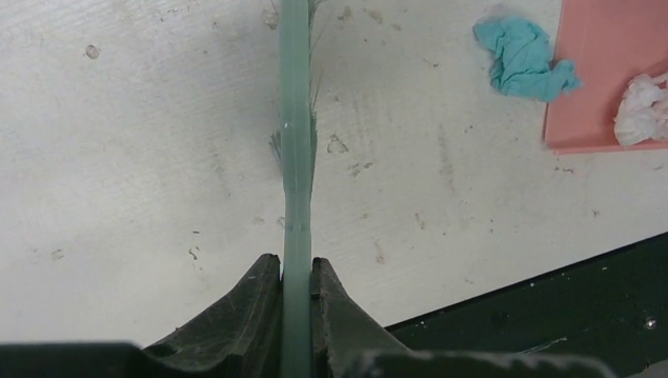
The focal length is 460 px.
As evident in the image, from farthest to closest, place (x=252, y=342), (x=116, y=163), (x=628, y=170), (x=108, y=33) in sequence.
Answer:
(x=628, y=170)
(x=116, y=163)
(x=108, y=33)
(x=252, y=342)

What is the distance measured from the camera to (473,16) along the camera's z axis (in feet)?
0.867

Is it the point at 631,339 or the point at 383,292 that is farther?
the point at 631,339

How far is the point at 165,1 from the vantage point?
0.234m

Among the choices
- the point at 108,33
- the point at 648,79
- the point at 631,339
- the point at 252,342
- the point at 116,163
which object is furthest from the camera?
the point at 631,339

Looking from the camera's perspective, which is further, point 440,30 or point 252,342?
point 440,30

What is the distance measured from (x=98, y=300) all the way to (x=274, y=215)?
0.131 meters

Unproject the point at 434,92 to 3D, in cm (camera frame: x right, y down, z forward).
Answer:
(6.0, -5.7, 27.7)

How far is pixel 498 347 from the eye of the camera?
1.181 feet

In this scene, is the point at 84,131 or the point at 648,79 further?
the point at 648,79

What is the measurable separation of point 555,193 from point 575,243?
4.9cm

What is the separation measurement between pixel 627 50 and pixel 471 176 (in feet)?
0.387

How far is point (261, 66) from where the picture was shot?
254 millimetres

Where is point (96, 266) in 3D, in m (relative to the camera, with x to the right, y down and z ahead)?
(-0.152, 0.050, 0.281)

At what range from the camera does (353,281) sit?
12.51 inches

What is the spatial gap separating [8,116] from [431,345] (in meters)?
0.318

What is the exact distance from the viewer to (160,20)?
9.32 inches

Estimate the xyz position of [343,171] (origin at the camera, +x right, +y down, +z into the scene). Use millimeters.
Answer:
(5, -11, 286)

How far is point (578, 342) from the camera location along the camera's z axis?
14.63 inches

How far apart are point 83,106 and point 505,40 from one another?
0.240 metres

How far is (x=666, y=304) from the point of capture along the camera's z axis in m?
0.373

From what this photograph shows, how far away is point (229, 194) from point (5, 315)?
0.561 ft

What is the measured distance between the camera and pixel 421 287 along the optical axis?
0.329m
